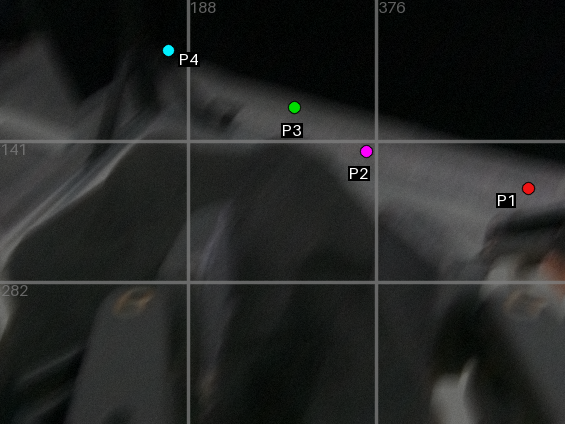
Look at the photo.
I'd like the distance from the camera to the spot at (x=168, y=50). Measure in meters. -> 1.54 m
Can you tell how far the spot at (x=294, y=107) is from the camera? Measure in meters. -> 1.45 m
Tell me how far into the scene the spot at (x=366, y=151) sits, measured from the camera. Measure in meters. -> 1.31 m
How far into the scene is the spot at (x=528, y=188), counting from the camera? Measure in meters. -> 1.23 m
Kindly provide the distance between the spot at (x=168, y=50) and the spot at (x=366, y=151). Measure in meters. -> 0.91 m
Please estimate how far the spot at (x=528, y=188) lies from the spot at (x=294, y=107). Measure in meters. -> 0.83 m
